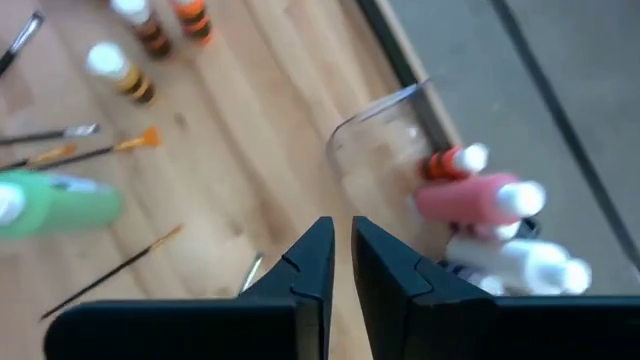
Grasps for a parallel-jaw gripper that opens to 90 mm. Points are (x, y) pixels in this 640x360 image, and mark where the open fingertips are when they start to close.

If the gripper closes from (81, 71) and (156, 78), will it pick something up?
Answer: Yes

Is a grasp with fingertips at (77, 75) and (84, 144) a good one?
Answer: No

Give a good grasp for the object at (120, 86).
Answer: [[100, 91], [141, 56]]

